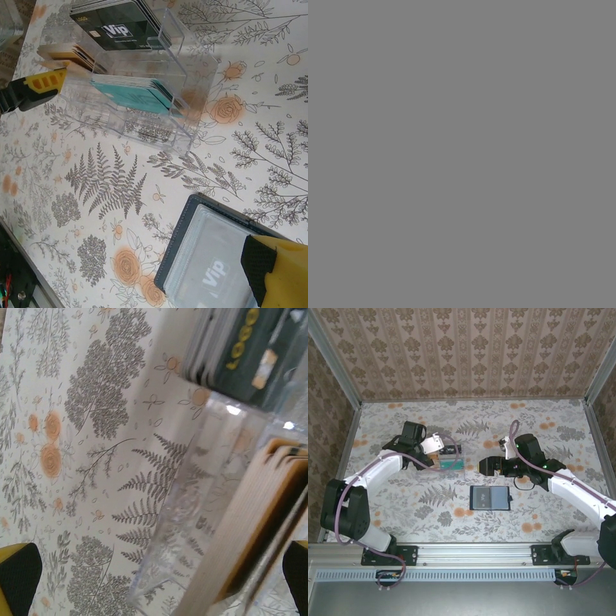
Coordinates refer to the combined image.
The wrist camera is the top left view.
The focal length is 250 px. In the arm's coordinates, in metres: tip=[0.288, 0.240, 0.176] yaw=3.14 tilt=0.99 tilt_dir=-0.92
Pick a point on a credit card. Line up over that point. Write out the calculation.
Credit card: pixel (212, 279)
Spot straight below the gripper: (250, 234)
Error right in the picture ≈ -0.034 m
Error up in the picture ≈ -0.037 m
Picture right, in the arm's axes = (cos(yaw), sin(yaw)) = (cos(3.14), sin(3.14)) = (-1.000, 0.002)
Picture up, in the arm's axes = (-sin(yaw), cos(yaw)) = (-0.002, -1.000)
Move = error right × picture right + error up × picture up = -0.034 × (-1.000, 0.002) + (-0.037) × (-0.002, -1.000) = (0.034, 0.037) m
Goal = tip + move = (0.288, 0.240) + (0.034, 0.037) = (0.322, 0.277) m
Distance to move = √(0.034² + 0.037²) = 0.050 m
Already lined up (within 0.02 m)? 0.050 ≥ 0.02, so no
